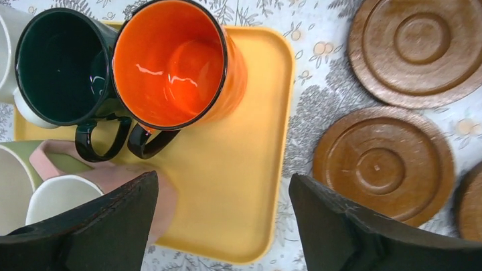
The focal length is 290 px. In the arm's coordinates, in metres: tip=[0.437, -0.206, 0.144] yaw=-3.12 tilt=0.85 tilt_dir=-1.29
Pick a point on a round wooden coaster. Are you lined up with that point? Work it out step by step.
Round wooden coaster: at (383, 160)
Going straight down, the gripper lands at: (263, 158)
Gap right in the picture ≈ 0.102 m
Gap up in the picture ≈ 0.002 m
Picture right, in the arm's axes = (cos(yaw), sin(yaw)) = (cos(-3.12), sin(-3.12)) = (-1.000, -0.022)
Picture up, in the arm's axes = (-sin(yaw), cos(yaw)) = (0.022, -1.000)
Move = gap right * picture right + gap up * picture up = 0.102 * (-1.000, -0.022) + 0.002 * (0.022, -1.000) = (-0.102, -0.004) m
Target = tip + move = (0.437, -0.206) + (-0.102, -0.004) = (0.335, -0.210) m
Length of the move = sqrt((-0.102)^2 + (-0.004)^2) = 0.102 m
Lined up (within 0.02 m)? 0.102 >= 0.02, so no
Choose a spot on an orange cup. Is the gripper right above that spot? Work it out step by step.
Orange cup: at (178, 62)
Going straight down, the gripper lands at: (263, 158)
Gap right in the picture ≈ -0.081 m
Gap up in the picture ≈ 0.091 m
Picture right, in the arm's axes = (cos(yaw), sin(yaw)) = (cos(-3.12), sin(-3.12)) = (-1.000, -0.022)
Picture up, in the arm's axes = (-sin(yaw), cos(yaw)) = (0.022, -1.000)
Move = gap right * picture right + gap up * picture up = -0.081 * (-1.000, -0.022) + 0.091 * (0.022, -1.000) = (0.083, -0.089) m
Target = tip + move = (0.437, -0.206) + (0.083, -0.089) = (0.520, -0.295) m
Length of the move = sqrt(0.083^2 + (-0.089)^2) = 0.122 m
Lined up (within 0.02 m)? 0.122 >= 0.02, so no
